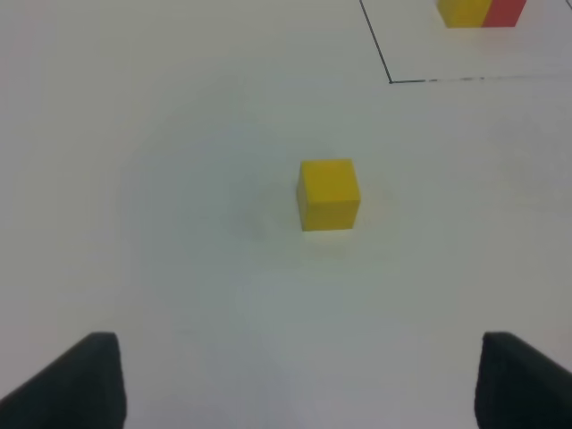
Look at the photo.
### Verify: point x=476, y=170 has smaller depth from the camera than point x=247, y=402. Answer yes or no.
No

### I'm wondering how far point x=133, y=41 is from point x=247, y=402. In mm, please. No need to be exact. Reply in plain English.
The real-world distance between point x=247, y=402 and point x=133, y=41 is approximately 349 mm.

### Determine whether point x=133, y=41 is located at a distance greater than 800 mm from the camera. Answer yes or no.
No

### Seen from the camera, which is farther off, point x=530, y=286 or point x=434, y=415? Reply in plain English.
As for point x=530, y=286 and point x=434, y=415, the farther away is point x=530, y=286.

